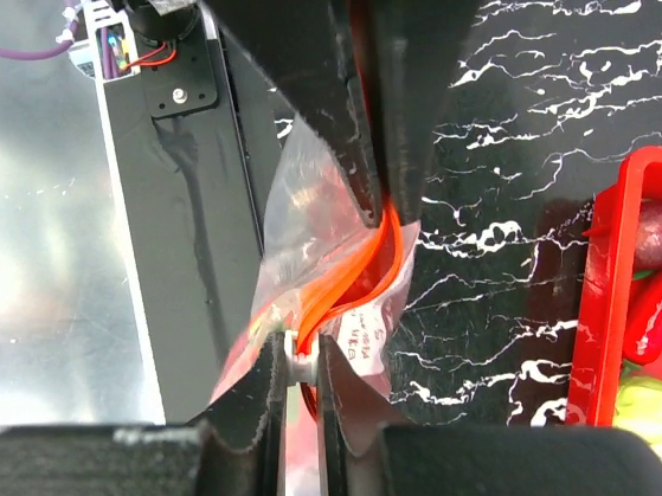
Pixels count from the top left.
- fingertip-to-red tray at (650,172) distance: 37 cm
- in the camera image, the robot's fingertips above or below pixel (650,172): below
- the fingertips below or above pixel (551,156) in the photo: below
